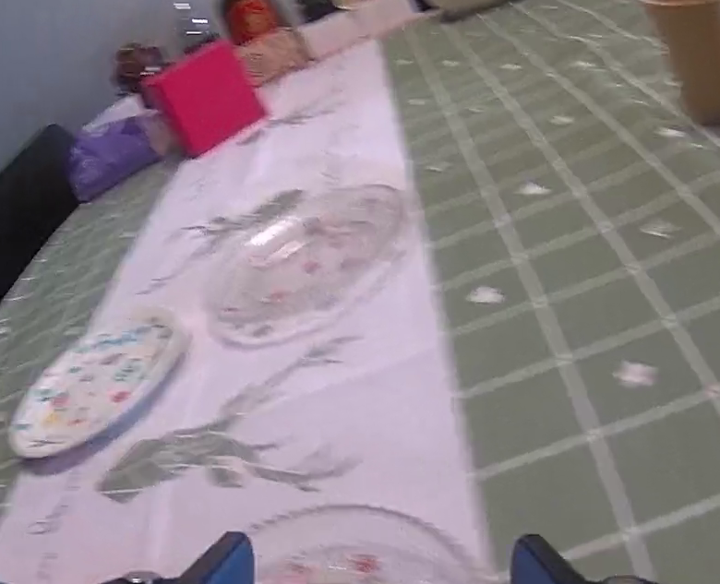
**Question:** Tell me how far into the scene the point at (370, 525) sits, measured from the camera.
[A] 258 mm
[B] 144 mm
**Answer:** [A]

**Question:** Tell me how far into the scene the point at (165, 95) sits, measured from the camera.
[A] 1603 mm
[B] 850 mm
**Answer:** [B]

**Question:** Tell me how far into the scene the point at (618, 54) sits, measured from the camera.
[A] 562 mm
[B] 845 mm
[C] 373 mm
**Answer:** [A]

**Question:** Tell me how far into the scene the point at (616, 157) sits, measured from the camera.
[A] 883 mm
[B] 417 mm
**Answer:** [B]

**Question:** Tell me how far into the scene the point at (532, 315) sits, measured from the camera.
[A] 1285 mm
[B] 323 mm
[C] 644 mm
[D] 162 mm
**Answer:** [B]

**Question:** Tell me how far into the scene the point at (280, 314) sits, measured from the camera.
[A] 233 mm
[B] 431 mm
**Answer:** [B]

